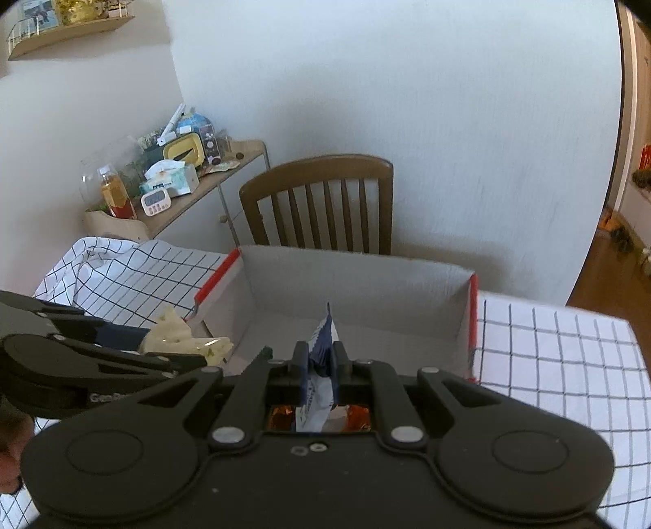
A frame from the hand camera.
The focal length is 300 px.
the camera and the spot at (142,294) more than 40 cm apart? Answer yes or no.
yes
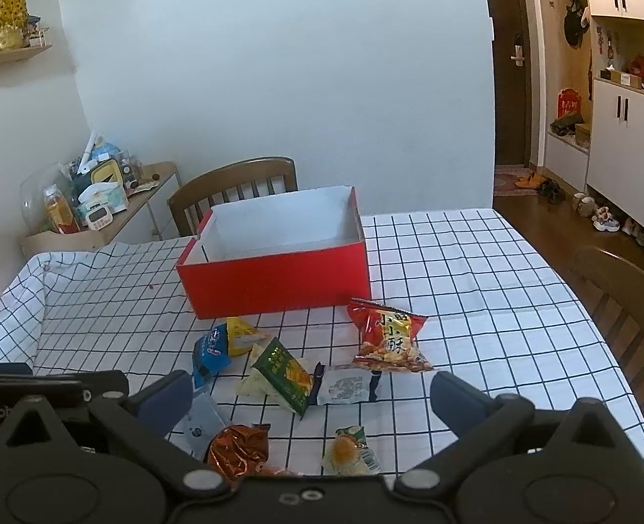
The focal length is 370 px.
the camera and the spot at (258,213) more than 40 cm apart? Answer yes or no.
yes
